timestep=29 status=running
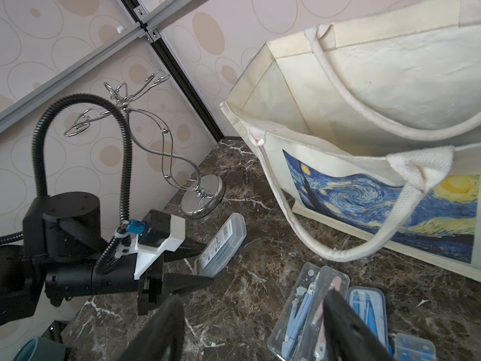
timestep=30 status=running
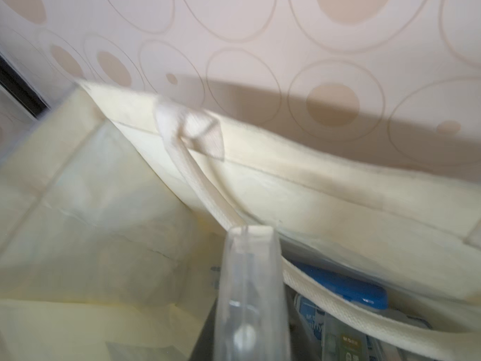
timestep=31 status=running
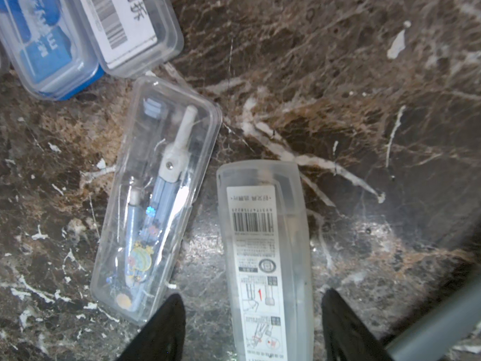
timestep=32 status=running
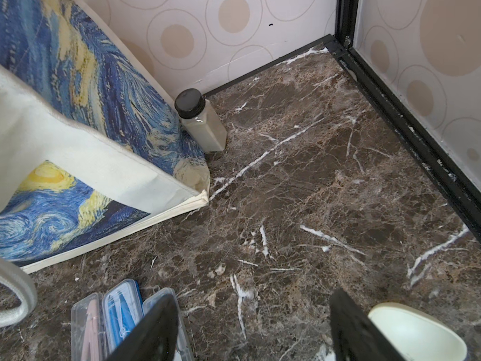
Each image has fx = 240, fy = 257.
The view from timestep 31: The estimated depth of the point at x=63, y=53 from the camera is 4.9 inches.
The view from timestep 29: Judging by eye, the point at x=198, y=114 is 34.7 inches from the camera.
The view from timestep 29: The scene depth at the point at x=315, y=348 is 13.1 inches.
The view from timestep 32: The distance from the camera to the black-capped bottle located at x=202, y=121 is 13.4 inches.
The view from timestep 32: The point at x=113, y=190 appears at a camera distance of 10.3 inches.
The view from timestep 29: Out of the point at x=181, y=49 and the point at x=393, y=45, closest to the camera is the point at x=393, y=45.
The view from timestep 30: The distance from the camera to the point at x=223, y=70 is 11.0 inches.
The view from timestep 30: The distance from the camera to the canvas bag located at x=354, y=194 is 4.7 inches.
